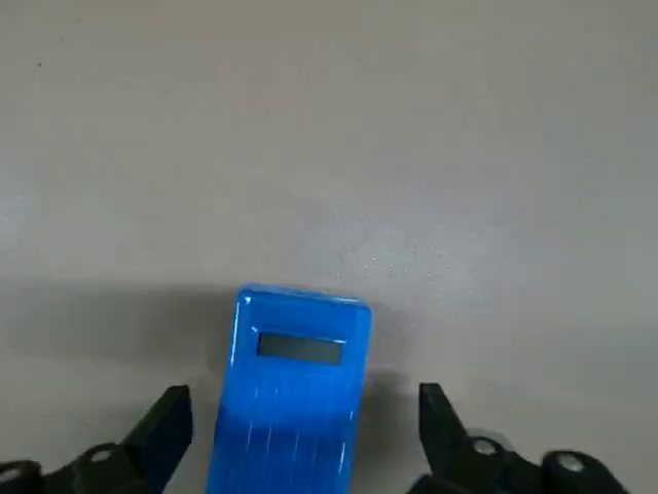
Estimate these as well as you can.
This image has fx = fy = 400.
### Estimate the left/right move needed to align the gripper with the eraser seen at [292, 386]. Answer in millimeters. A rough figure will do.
5 millimetres left

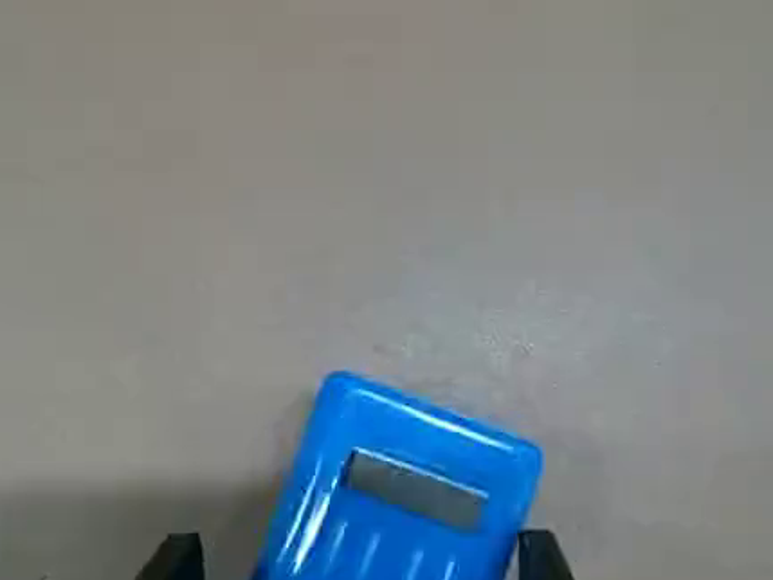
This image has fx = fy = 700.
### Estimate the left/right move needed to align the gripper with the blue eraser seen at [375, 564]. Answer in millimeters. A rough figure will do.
3 millimetres right

